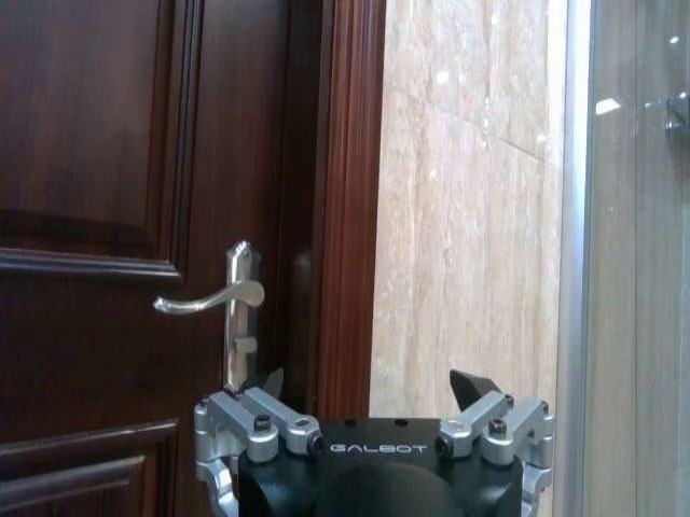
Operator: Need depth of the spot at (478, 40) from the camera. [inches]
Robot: 19.4
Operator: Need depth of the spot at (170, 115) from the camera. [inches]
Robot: 15.3
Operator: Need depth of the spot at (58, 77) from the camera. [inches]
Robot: 13.4
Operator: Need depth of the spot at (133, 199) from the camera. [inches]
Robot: 14.6
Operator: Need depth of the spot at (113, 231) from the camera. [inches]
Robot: 14.2
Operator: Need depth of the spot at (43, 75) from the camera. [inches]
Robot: 13.2
